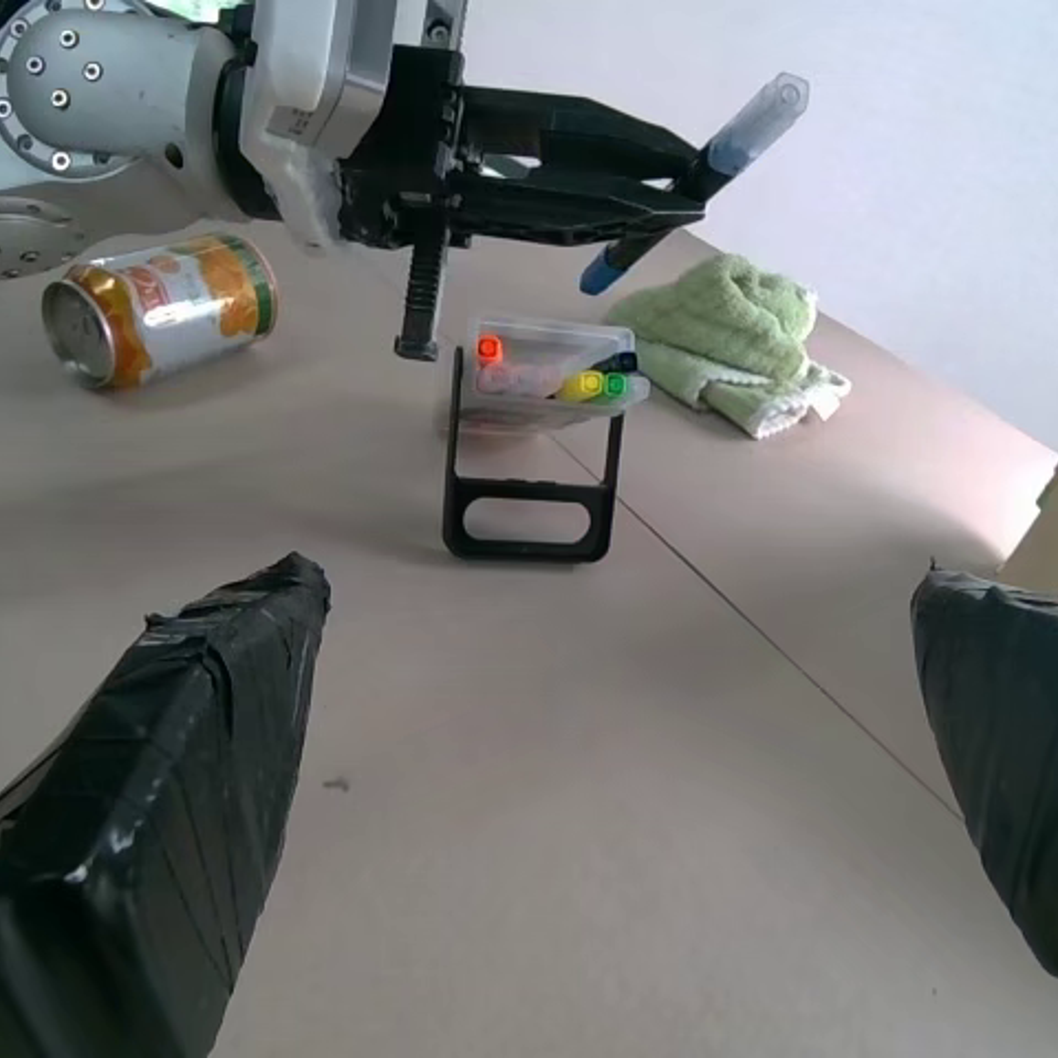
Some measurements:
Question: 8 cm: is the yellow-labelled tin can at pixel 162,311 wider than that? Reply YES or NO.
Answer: NO

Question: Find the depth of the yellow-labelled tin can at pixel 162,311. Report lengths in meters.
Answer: 0.416 m

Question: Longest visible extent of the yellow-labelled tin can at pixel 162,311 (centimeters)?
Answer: 11.4 cm

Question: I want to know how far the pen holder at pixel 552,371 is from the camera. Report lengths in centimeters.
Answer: 34.9 cm

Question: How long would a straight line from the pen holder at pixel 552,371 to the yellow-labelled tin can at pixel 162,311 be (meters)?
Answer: 0.202 m

